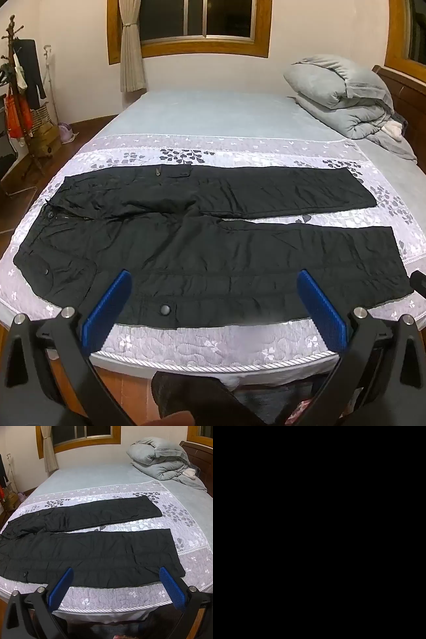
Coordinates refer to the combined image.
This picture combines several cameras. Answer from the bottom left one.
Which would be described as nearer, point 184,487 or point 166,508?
point 166,508

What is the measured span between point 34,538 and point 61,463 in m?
2.045

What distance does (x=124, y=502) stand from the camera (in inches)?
21.11

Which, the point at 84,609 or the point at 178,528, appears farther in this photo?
the point at 178,528

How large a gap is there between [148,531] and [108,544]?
16.1 centimetres

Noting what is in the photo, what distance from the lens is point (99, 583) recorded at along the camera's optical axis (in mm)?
275

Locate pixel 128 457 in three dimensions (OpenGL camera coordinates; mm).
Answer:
(392, 1463, -1678)

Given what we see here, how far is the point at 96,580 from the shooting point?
0.282 metres

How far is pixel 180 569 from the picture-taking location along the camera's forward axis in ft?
0.872

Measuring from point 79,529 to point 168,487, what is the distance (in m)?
0.750

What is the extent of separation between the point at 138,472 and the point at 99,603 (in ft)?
4.029

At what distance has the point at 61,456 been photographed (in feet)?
5.240

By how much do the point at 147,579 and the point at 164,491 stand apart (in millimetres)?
645

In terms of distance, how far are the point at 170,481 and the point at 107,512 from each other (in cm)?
80.4

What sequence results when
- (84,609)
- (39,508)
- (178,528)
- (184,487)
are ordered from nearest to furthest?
(84,609), (178,528), (39,508), (184,487)

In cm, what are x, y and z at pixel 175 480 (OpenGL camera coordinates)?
(67.9, 53.6, -82.3)

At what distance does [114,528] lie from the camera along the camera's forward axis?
0.424 metres

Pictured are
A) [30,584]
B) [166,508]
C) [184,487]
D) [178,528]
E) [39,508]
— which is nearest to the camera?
[30,584]

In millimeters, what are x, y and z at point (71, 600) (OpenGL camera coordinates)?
(-107, -192, -252)

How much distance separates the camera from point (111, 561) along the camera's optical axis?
0.314m

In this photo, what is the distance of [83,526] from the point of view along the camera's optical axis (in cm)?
43.0

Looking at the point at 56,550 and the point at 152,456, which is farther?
the point at 152,456

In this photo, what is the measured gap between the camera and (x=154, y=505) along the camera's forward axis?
0.496 m
